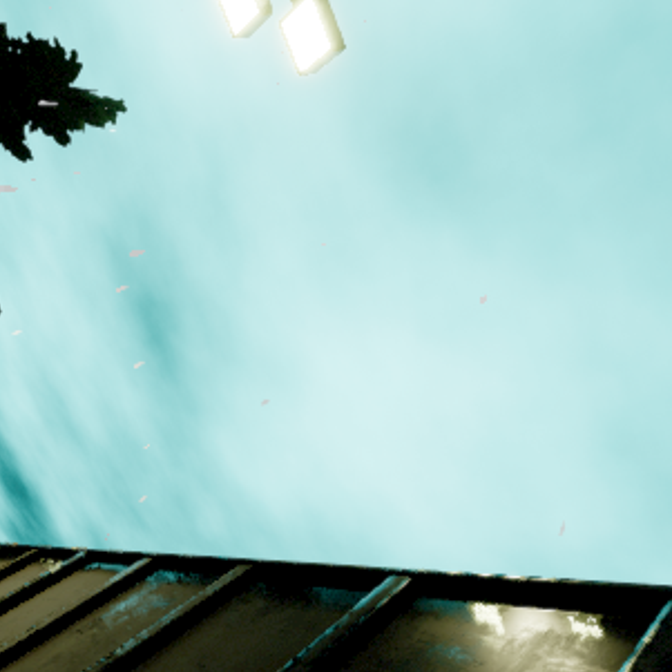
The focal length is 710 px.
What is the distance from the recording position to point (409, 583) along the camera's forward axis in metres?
2.56

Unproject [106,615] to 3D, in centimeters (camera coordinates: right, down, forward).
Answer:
(-128, 158, 389)

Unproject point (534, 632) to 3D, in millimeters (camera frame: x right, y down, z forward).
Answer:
(614, 917, 2035)

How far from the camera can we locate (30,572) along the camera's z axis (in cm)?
572

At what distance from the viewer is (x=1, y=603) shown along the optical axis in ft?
15.8

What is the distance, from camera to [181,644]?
120 inches

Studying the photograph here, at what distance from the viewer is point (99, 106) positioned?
860 inches

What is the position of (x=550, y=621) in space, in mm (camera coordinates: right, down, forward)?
(670, 892, 2059)

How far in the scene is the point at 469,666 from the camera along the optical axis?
2.00 meters

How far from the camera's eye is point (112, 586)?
415 centimetres

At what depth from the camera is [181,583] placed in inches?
153

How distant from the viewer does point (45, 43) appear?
20870 mm
